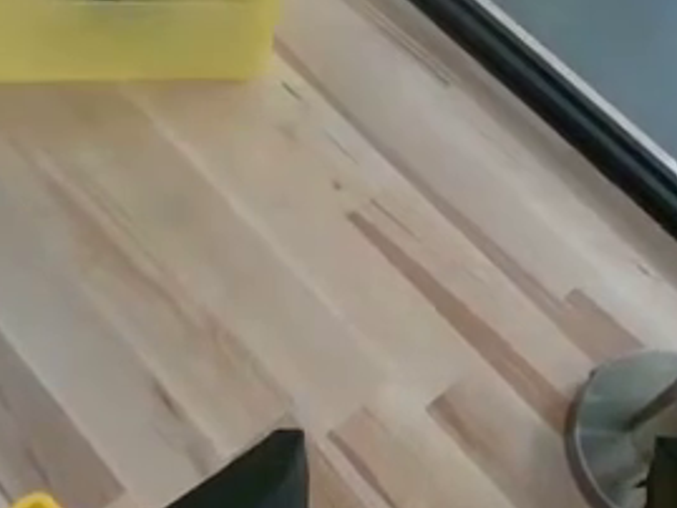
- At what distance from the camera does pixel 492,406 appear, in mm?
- Estimated at 420 mm.
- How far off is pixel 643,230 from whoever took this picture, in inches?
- It's about 18.8 in away.
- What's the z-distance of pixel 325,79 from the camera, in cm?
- 52.4 cm, roughly.
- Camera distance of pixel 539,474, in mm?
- Around 403 mm.
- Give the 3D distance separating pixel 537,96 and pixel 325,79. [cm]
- Around 13.4 cm, point to point.
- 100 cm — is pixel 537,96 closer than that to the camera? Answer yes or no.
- yes
